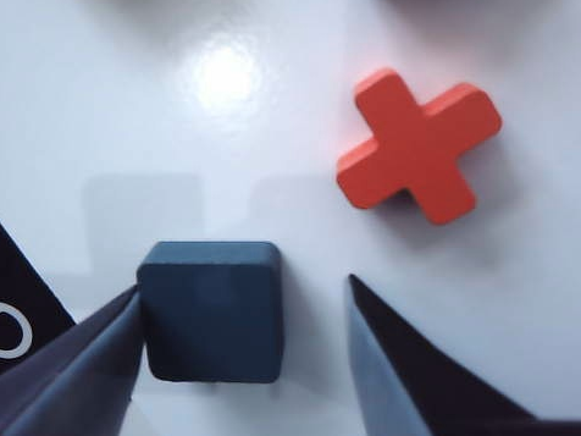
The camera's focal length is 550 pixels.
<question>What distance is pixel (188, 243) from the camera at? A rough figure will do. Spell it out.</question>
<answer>thirteen centimetres</answer>
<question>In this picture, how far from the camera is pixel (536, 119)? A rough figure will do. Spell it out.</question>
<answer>twelve centimetres</answer>
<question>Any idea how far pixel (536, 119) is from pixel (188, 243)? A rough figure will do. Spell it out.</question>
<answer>eight centimetres</answer>
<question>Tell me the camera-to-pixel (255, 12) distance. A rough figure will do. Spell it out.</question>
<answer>twelve centimetres</answer>
